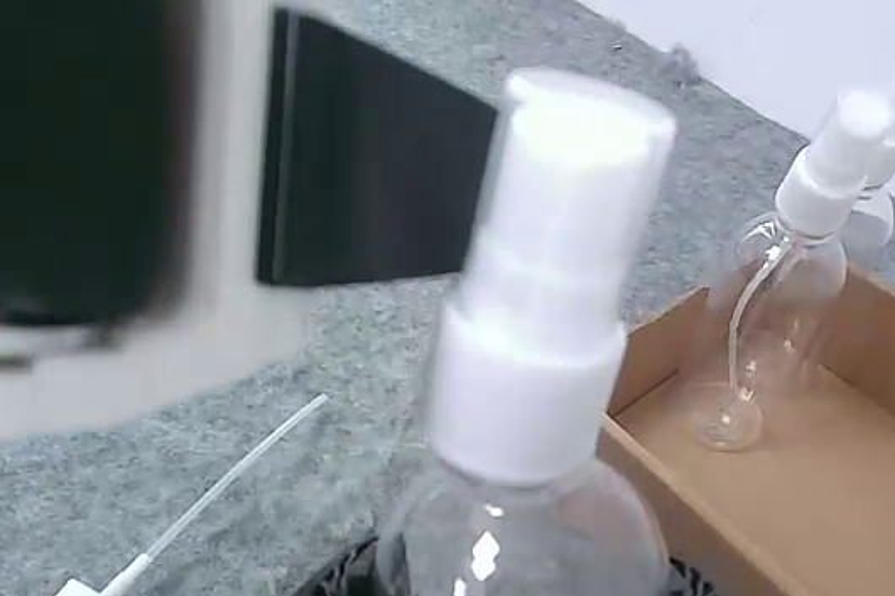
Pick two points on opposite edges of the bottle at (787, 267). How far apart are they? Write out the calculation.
True span ≈ 4.5 cm
Endpoints: (734, 244), (839, 291)
Apparent span = √((839 − 734)² + (291 − 244)²) = 115 px
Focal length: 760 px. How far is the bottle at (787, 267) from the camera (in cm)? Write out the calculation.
Depth = focal length × true span / apparent span = 760 × 4.5 / 115 = 29.7 cm
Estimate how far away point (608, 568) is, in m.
0.11
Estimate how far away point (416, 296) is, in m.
0.34
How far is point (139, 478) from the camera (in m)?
0.27
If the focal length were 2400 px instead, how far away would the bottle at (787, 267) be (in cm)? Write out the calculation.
Depth = focal length × true span / apparent span = 2400 × 4.5 / 115 = 93.9 cm
